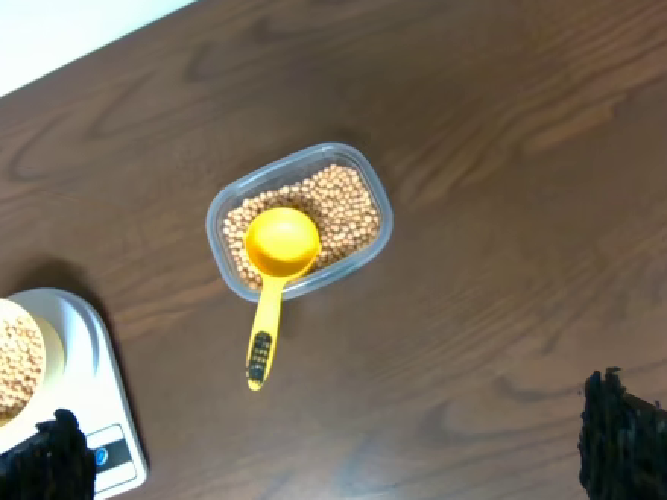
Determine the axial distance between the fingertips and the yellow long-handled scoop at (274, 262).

Looks like 329 millimeters.

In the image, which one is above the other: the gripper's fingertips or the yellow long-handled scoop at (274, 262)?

The yellow long-handled scoop at (274, 262) appears above the gripper's fingertips in the image.

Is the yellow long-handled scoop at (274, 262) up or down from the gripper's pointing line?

Move down.

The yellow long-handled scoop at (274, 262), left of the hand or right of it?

Left!

